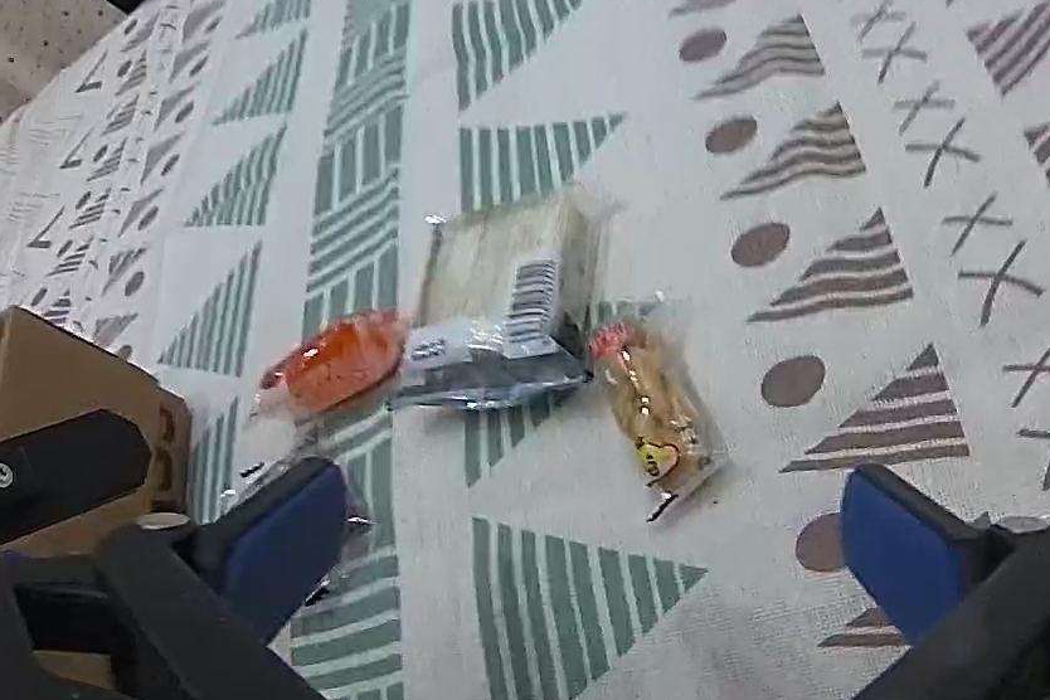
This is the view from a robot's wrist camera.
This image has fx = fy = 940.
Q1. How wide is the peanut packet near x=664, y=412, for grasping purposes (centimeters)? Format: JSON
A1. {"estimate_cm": 2.1}

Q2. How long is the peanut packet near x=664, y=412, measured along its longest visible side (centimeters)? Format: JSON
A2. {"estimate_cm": 5.1}

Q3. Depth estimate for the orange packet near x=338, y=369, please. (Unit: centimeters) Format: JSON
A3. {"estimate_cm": 30.6}

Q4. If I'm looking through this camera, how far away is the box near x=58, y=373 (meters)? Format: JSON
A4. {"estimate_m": 0.306}

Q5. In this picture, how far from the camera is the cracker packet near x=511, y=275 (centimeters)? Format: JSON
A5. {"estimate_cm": 27.6}

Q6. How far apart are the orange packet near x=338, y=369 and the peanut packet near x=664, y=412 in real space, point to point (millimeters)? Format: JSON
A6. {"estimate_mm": 125}

